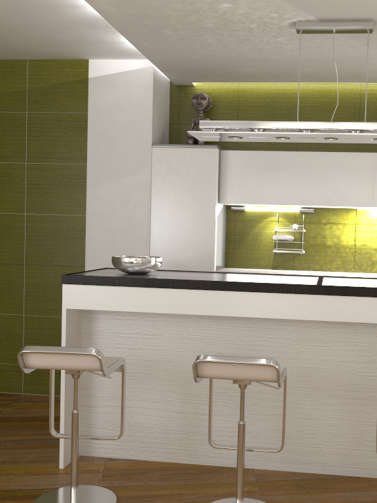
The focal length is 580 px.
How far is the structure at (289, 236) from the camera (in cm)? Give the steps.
Opposite edges: (277, 213), (277, 253)
True span ≈ 34.4 cm
Span in pixels = 253 - 213 = 40 px
Distance from the camera = focal length * true span / span in pixels = 580 * 34.4 / 40 = 498.8 cm
